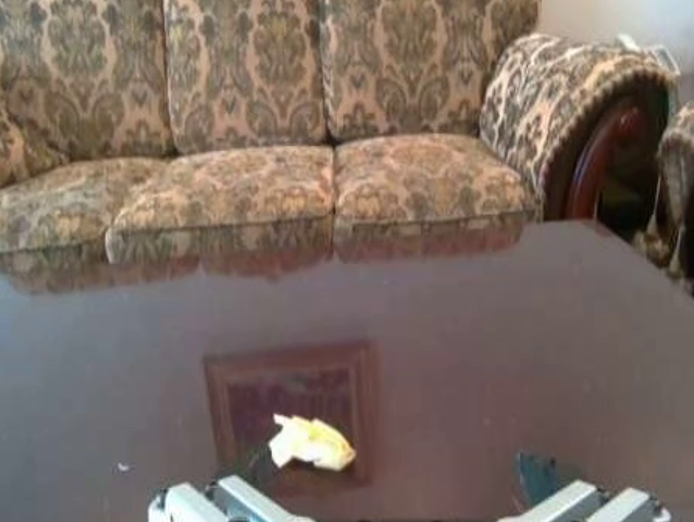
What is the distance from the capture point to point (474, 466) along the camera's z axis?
0.456 meters

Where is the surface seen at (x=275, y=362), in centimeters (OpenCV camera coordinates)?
(-8.8, 9.4, 62.1)

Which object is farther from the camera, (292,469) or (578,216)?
(578,216)

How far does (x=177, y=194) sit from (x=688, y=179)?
4.135 ft

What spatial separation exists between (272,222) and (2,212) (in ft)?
2.356

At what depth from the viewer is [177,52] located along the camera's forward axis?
5.833 ft

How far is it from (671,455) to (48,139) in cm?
192.3

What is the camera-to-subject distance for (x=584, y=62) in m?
1.264

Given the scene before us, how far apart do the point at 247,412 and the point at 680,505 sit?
413 millimetres

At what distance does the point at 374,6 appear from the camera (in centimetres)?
173.8

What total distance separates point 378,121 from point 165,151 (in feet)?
2.454

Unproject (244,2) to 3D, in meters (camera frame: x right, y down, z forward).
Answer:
(-0.347, -0.655, 1.757)

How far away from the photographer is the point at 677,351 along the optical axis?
58.0cm

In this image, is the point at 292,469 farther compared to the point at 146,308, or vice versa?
the point at 146,308

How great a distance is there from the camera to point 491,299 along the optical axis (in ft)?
2.359

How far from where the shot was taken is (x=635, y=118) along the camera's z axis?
1.231 m

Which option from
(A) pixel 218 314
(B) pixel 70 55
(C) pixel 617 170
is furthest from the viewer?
(B) pixel 70 55

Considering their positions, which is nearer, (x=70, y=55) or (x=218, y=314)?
(x=218, y=314)

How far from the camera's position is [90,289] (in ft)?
2.741

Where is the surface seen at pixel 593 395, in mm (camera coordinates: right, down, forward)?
(263, 108, 524)

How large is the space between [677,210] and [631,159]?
145 millimetres

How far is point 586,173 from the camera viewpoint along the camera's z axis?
1.270 meters

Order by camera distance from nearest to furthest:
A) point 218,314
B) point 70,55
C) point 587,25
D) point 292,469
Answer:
point 292,469 → point 218,314 → point 70,55 → point 587,25
